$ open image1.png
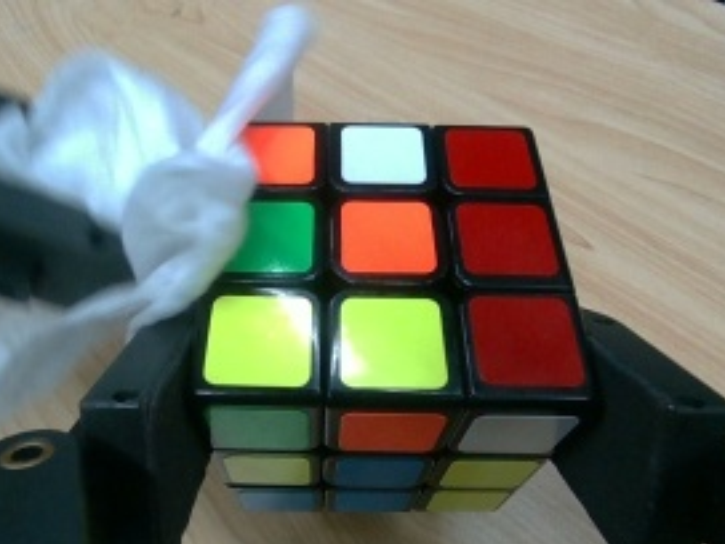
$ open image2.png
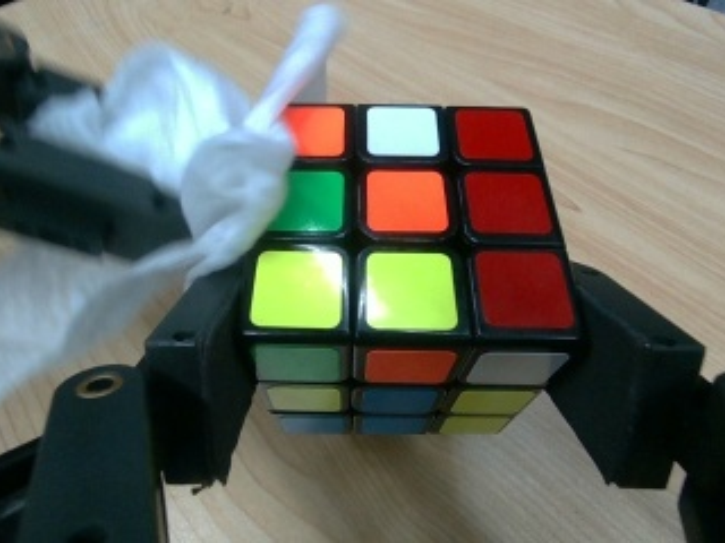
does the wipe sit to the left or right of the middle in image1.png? left
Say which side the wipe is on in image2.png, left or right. left
